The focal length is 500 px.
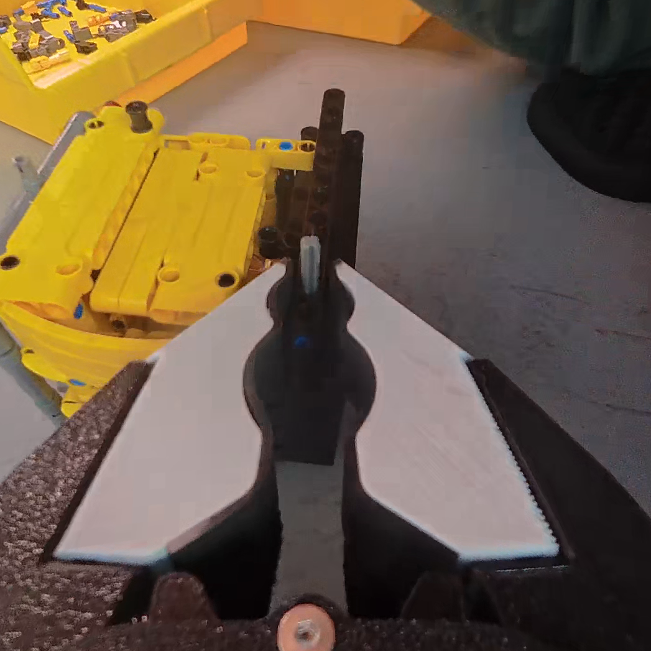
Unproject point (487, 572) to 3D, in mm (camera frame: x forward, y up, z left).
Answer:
(63, -31, -20)

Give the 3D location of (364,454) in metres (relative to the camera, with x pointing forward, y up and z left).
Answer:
(0.078, -0.020, -0.006)

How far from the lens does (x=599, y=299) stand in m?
0.229

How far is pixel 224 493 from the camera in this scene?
0.233 feet

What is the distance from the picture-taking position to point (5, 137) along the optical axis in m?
0.360

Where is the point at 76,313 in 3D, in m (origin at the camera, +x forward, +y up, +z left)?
(0.135, 0.004, 0.067)

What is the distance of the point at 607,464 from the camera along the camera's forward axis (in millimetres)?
183

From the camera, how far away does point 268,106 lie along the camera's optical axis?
0.358 meters

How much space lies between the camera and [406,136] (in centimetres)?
32.2

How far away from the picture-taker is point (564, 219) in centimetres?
26.3

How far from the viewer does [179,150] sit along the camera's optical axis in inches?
6.82

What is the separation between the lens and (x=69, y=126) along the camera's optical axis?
0.166 meters
